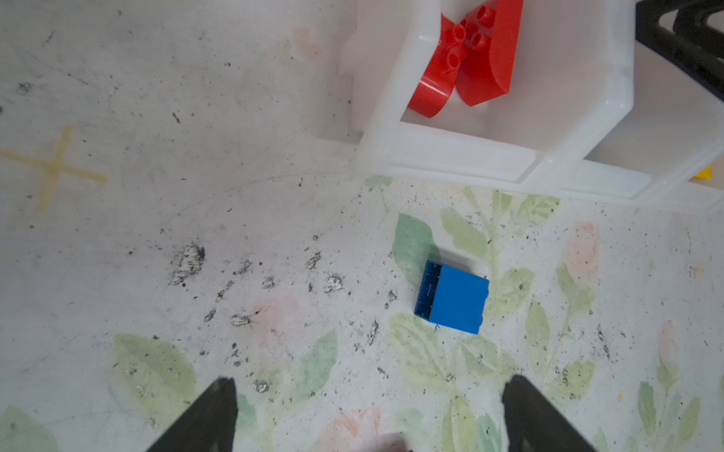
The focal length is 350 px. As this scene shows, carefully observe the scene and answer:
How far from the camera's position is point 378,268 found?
7.72 inches

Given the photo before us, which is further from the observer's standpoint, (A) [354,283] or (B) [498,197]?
(B) [498,197]

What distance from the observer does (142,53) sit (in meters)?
0.146

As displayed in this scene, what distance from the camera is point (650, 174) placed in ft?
0.784

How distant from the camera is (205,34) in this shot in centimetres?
15.5

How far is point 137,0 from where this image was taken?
0.472 ft

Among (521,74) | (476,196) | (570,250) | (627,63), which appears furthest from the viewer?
(570,250)

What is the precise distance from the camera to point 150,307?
0.496 feet

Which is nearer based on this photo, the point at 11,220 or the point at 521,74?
the point at 11,220

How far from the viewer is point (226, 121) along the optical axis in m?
0.160

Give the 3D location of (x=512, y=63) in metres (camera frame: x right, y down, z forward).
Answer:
(0.086, -0.087, 0.192)

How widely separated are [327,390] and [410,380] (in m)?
0.050

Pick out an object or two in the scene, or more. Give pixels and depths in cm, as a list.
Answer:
- loose blue lego [454, 297]: 20.2 cm
- table [100, 276]: 14.4 cm

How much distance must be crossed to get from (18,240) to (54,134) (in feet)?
0.126

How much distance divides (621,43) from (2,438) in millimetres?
299

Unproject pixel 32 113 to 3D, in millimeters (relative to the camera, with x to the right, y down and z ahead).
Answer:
(-122, -39, 132)

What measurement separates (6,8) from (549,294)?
321 mm

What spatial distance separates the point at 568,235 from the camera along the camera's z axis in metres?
0.266
